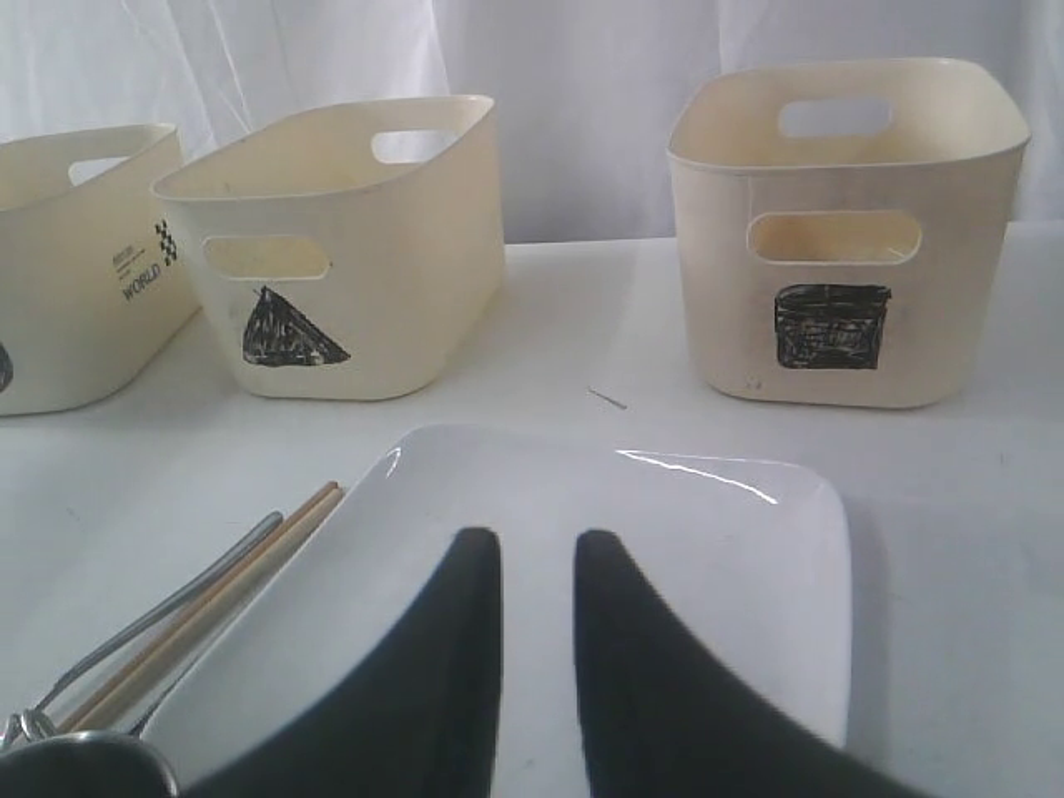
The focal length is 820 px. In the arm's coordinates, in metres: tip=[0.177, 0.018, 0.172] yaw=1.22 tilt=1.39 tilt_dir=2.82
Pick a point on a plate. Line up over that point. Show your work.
Plate: pixel (740, 541)
Where the gripper would land: below the picture
Error right in the picture ~ 0.078 m
Error up in the picture ~ 0.212 m
Picture right, in the arm's axes = (cos(yaw), sin(yaw)) = (cos(1.22), sin(1.22)) = (0.344, 0.939)
Picture up, in the arm's axes = (-sin(yaw), cos(yaw)) = (-0.939, 0.344)
Move = error right * picture right + error up * picture up = 0.078 * (0.344, 0.939) + 0.212 * (-0.939, 0.344) = (-0.172, 0.146) m
Target = tip + move = (0.177, 0.018) + (-0.172, 0.146) = (0.005, 0.164) m
Distance to move = sqrt((-0.172)**2 + 0.146**2) = 0.226 m
Already lined up (within 0.02 m)? 0.226 >= 0.02, so no
